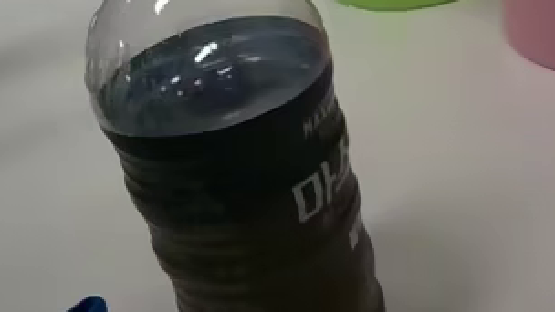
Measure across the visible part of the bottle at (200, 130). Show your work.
Real size ≈ 6.2 cm
Endpoints: (115, 152), (336, 97)
Apparent size = √((336 − 115)² + (152 − 97)²) = 228 px
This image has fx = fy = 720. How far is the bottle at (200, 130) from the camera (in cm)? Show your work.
Distance from the camera = focal length × real size / apparent size = 720 × 6.2 / 228 = 19.6 cm
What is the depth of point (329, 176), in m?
0.206
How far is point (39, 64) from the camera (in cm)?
54.4
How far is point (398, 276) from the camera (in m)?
0.295
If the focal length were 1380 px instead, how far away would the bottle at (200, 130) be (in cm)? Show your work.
Distance from the camera = focal length × real size / apparent size = 1380 × 6.2 / 228 = 37.5 cm
